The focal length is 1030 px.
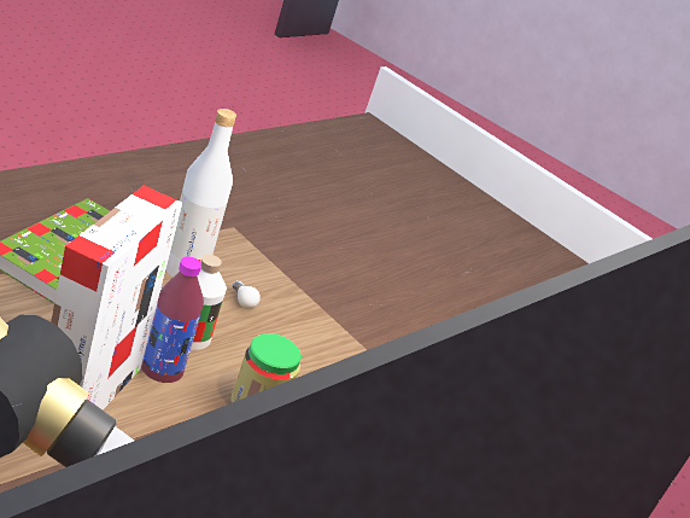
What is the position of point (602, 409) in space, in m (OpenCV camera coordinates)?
(0.359, 0.211, 1.465)

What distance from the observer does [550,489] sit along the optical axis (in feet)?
5.003

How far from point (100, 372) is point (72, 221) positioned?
1.527 feet

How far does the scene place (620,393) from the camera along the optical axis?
148.0cm

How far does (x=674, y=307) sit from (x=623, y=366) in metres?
0.106

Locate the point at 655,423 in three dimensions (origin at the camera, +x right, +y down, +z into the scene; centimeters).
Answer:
(51.7, 27.4, 175.6)

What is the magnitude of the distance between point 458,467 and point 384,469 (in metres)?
0.185

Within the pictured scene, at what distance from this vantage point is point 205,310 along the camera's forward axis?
5.021 ft

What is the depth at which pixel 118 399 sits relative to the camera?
1427mm

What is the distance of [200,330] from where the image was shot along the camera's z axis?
1550 mm

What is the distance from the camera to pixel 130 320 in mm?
1347

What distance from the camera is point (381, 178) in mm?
2258

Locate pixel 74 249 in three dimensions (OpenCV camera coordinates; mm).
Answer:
(-317, -11, 1183)

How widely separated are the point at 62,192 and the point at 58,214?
123 millimetres

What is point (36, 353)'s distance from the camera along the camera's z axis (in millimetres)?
1003

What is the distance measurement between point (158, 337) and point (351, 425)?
61.1 centimetres

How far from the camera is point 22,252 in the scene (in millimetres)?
1592
